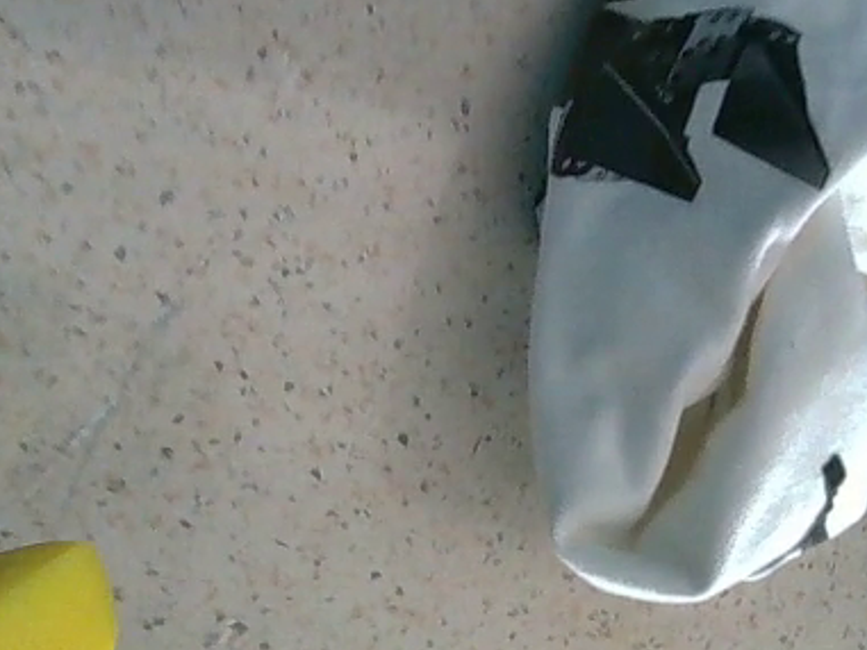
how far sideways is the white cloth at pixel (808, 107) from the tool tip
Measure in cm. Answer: right: 6.7 cm
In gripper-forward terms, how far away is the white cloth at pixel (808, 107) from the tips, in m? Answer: 0.154 m
